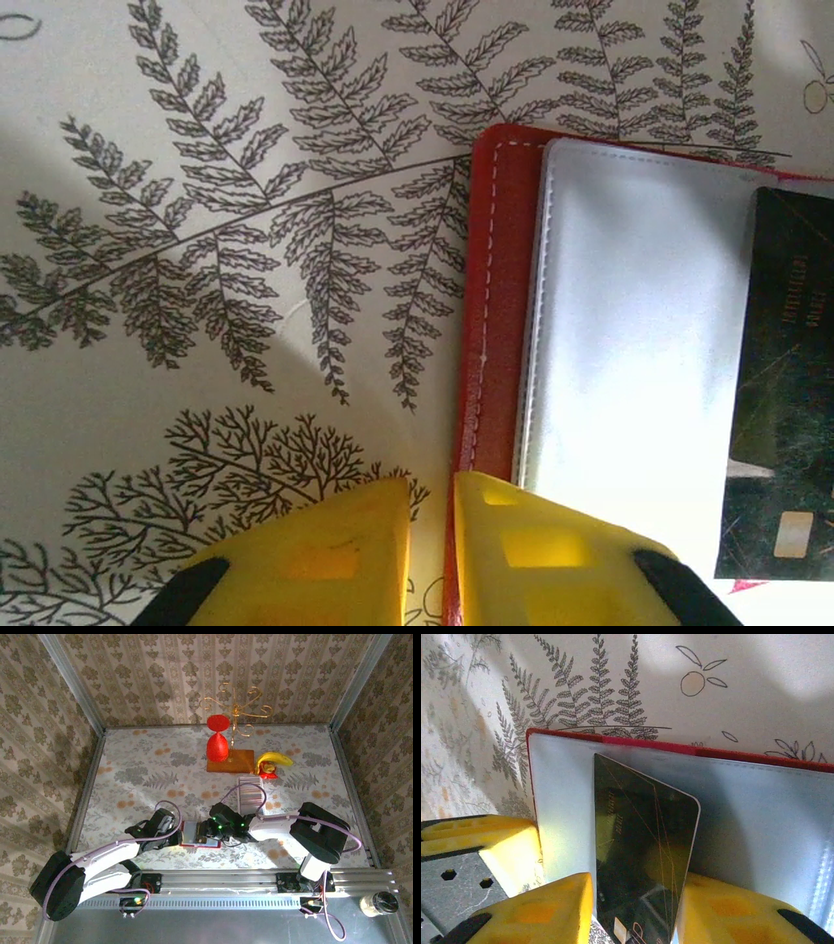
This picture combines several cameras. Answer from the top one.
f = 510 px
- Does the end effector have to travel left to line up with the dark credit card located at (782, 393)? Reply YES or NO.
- NO
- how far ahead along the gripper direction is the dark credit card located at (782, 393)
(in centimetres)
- 2.1 cm
